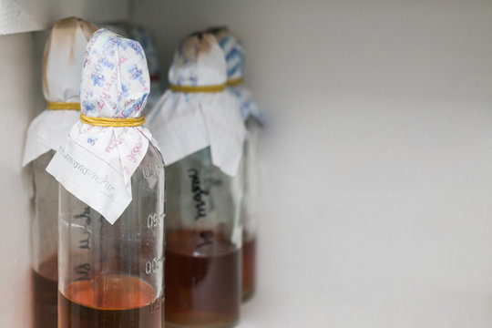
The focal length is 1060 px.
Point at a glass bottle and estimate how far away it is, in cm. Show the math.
Position in the image: (250, 208)
Endpoints: (248, 299), (251, 117)
Size in pixels = sqrt((251 - 248)^2 + (299 - 117)^2) = 182 px
Real size ≈ 13.1 cm
Depth = focal length * real size / size in pixels = 1060 * 13.1 / 182 = 76.3 cm
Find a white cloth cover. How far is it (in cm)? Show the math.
Position in the image: (105, 146)
Endpoints: (96, 210), (119, 36)
Size in pixels = sqrt((119 - 96)^2 + (210 - 36)^2) = 176 px
Real size ≈ 9.3 cm
Depth = focal length * real size / size in pixels = 1060 * 9.3 / 176 = 56.0 cm
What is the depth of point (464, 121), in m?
0.73
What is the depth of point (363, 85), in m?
0.75
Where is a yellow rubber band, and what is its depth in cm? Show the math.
Position in the image: (112, 121)
Endpoints: (80, 120), (144, 122)
Size in pixels = sqrt((144 - 80)^2 + (122 - 120)^2) = 64 px
Real size ≈ 3.4 cm
Depth = focal length * real size / size in pixels = 1060 * 3.4 / 64 = 56.3 cm
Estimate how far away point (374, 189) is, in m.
0.76
